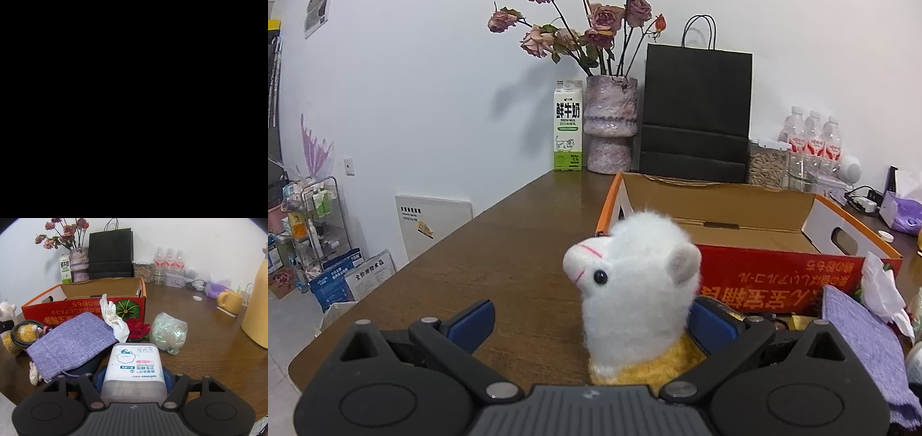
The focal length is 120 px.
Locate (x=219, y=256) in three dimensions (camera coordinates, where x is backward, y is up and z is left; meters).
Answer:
(-0.544, 0.545, -0.564)

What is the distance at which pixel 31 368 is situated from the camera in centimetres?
14.0

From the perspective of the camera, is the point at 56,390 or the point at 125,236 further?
the point at 125,236

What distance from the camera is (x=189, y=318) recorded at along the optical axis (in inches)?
12.41

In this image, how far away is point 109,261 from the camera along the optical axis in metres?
0.585

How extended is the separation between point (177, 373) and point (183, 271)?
679 millimetres

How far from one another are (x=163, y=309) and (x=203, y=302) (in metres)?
0.215

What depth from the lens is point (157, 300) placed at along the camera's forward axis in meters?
0.416

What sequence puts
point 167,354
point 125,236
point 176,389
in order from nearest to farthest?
point 176,389 < point 167,354 < point 125,236

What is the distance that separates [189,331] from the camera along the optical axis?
0.869 feet

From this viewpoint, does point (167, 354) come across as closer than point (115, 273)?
Yes

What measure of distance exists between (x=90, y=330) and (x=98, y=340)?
1.12 inches

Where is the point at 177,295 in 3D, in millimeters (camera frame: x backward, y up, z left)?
(-479, 183, -181)

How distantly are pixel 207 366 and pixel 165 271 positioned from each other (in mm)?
603

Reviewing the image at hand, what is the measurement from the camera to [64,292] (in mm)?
420

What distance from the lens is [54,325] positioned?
258mm

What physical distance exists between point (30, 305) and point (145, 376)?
1.008 feet

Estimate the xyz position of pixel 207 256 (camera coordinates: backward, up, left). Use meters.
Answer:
(-0.566, 0.532, -0.475)

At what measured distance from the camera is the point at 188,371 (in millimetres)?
177

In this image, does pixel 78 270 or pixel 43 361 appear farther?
pixel 78 270

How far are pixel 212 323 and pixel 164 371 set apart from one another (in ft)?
0.905

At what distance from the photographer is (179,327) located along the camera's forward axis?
0.175 metres

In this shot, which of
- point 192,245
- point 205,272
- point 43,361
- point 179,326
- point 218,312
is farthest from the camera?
point 205,272
